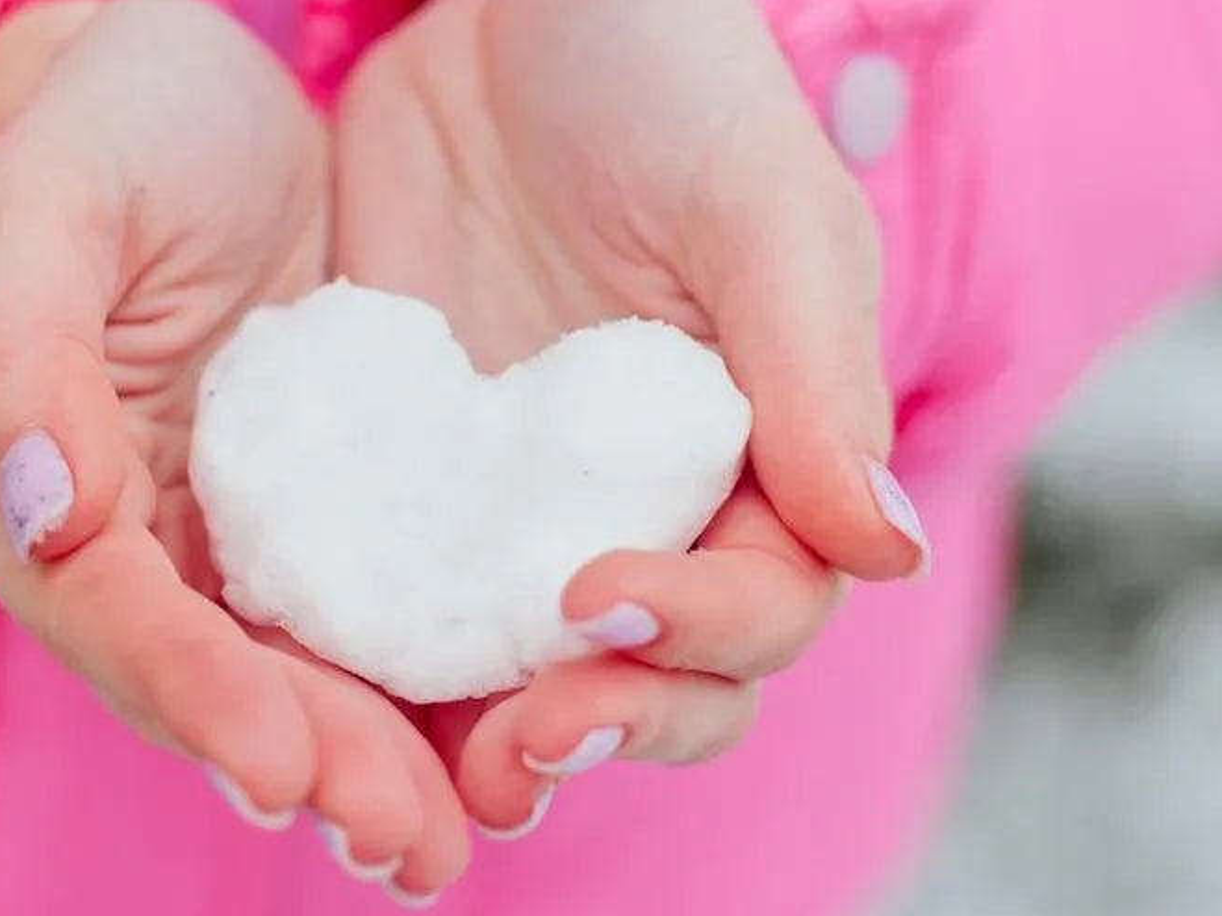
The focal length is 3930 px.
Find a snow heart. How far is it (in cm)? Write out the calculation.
Location: (447, 479)
Opposite edges: (203, 507), (742, 451)
Size in the image = sqrt((742 - 203)**2 + (507 - 451)**2) = 542 px
Real size ~ 8.0 cm
Depth = focal length * real size / size in the image = 3930 * 8.0 / 542 = 58.0 cm
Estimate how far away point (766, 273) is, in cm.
55.7
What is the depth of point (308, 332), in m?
0.587
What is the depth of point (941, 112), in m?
0.636
